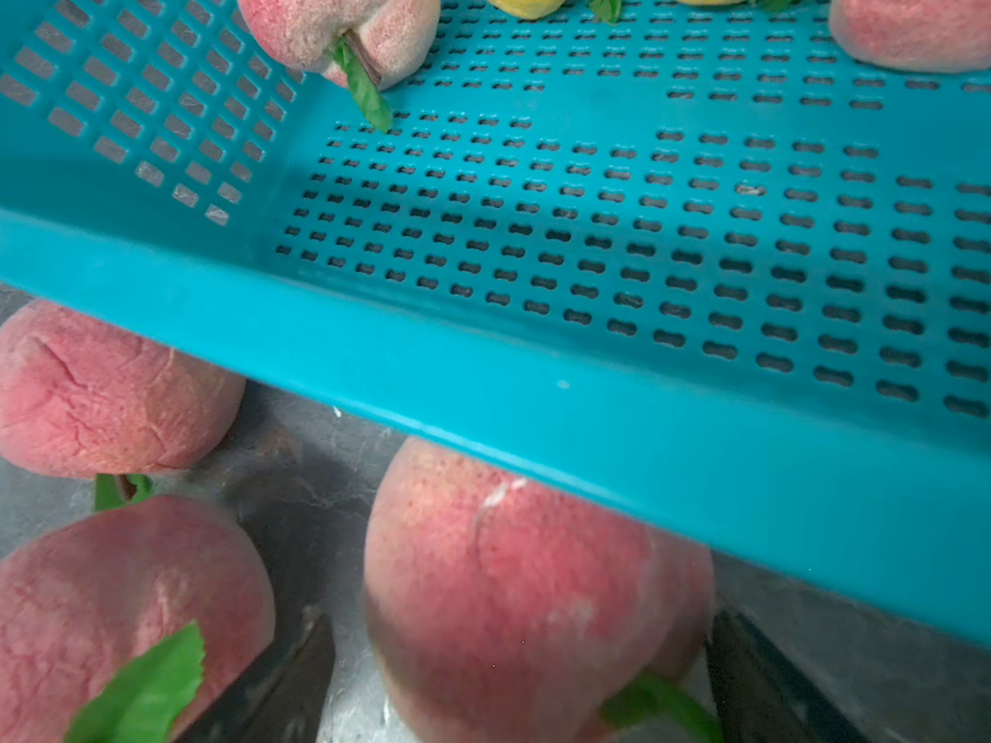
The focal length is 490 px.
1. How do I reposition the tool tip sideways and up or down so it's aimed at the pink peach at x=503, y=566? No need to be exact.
0 cm left; 2 cm up.
